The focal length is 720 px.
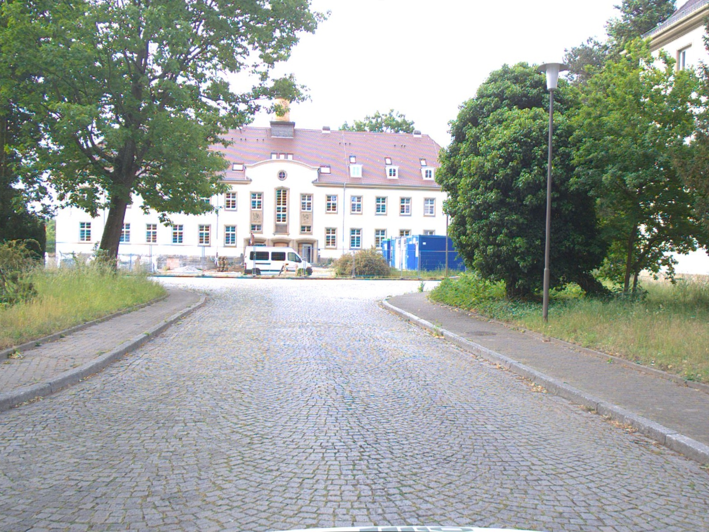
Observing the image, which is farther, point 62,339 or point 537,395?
point 62,339

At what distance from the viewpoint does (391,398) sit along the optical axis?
8.00 meters

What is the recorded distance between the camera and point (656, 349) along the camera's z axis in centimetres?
1124

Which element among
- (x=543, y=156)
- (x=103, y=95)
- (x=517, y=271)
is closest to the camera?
(x=543, y=156)

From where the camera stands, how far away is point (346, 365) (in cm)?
1033

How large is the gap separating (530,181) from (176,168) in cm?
1407

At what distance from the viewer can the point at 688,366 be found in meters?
9.71

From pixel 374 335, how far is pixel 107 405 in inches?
299

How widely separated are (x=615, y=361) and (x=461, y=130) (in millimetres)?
10556

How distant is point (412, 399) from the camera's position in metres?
8.09

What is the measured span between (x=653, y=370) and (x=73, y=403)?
25.1 feet

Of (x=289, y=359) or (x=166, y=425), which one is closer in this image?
(x=166, y=425)

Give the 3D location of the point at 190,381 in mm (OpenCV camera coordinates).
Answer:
(-2129, 1423, 9390)

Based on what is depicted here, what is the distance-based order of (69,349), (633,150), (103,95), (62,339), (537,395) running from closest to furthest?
1. (537,395)
2. (69,349)
3. (62,339)
4. (633,150)
5. (103,95)

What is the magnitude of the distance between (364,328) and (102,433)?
33.6 feet

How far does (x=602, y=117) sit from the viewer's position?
17807 millimetres

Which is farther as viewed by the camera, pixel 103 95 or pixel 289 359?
pixel 103 95

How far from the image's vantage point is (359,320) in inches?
730

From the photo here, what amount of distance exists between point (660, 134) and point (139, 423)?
14.7 metres

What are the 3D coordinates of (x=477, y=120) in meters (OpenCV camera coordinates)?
(3.52, -3.95, 20.28)

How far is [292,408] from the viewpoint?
7579 mm

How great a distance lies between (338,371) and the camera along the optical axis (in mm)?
9879

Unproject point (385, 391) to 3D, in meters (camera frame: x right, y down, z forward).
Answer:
(0.36, 1.41, 8.42)
